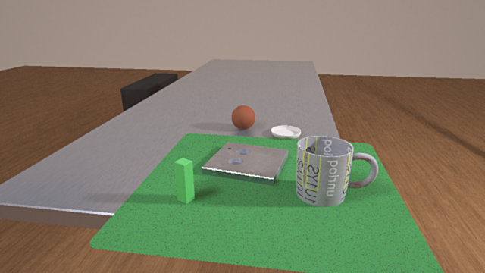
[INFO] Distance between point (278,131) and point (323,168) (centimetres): 31
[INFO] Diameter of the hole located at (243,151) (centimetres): 3
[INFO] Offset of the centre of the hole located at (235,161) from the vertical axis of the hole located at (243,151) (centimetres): 4
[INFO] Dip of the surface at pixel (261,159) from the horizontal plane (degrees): 0
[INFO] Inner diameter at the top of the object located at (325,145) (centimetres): 8
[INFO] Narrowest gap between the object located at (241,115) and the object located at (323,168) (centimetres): 25
